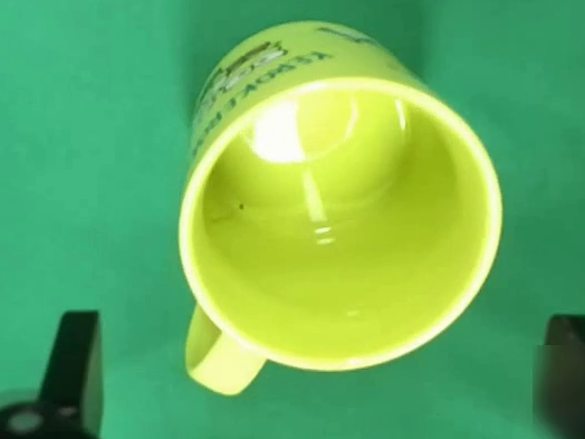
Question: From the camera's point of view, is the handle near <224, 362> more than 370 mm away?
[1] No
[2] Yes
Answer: [1]

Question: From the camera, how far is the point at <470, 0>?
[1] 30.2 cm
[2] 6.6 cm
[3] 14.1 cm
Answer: [1]

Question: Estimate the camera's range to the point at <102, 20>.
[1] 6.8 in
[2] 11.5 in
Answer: [2]

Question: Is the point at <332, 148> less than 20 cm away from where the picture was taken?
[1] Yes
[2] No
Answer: [2]

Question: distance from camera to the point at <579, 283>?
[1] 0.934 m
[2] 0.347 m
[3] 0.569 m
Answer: [2]

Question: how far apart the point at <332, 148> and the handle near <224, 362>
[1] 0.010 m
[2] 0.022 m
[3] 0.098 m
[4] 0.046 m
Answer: [3]

